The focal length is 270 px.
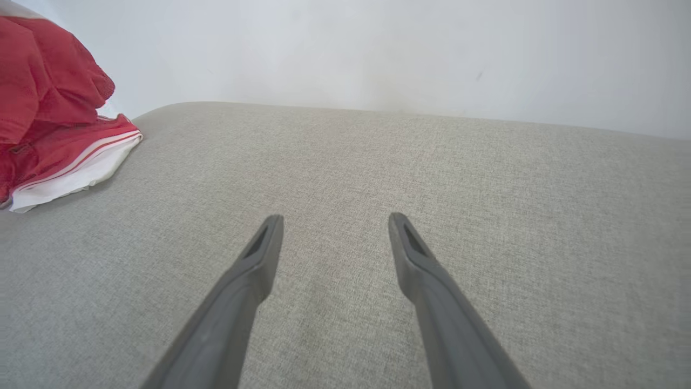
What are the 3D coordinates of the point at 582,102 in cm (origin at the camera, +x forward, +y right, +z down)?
(35.9, 33.4, -15.8)

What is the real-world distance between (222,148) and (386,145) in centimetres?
18.3

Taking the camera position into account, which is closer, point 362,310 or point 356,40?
point 362,310

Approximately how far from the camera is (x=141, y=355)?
0.14 metres

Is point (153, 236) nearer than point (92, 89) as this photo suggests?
Yes

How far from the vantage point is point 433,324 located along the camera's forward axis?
6.8 cm

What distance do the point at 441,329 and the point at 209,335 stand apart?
0.06 meters

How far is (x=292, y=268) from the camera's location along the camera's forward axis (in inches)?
6.49

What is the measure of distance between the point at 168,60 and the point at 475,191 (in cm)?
81.2

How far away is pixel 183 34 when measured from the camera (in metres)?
0.58

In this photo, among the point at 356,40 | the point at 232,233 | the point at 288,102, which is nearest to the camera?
the point at 232,233

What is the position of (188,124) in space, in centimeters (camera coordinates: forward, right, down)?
(37.6, -22.8, -13.0)

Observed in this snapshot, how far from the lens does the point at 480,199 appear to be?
0.607ft

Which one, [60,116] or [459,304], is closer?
[459,304]

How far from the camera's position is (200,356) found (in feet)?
0.18

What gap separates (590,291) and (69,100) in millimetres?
511

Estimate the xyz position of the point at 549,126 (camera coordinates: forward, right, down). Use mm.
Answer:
(260, 204, -89)

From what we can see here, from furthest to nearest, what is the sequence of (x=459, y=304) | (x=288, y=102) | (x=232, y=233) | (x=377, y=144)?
1. (x=288, y=102)
2. (x=377, y=144)
3. (x=232, y=233)
4. (x=459, y=304)

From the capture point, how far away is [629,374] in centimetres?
10.3

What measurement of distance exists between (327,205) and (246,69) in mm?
527

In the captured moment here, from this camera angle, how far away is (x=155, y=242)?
7.89 inches

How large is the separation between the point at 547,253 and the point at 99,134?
494 millimetres

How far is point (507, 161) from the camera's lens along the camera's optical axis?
21.6cm
